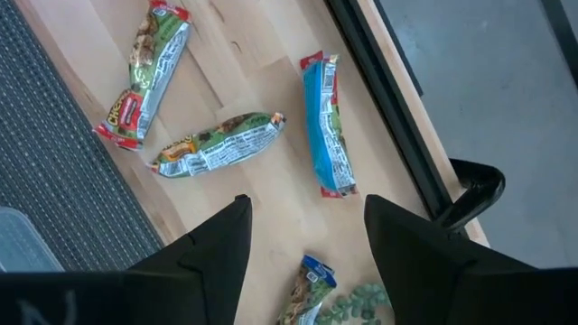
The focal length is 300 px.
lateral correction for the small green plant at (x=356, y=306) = right
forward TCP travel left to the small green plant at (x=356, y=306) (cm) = 13
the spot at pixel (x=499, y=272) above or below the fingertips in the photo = below
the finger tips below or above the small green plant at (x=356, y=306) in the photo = above
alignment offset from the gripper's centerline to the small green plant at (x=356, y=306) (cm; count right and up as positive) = (6, -18)
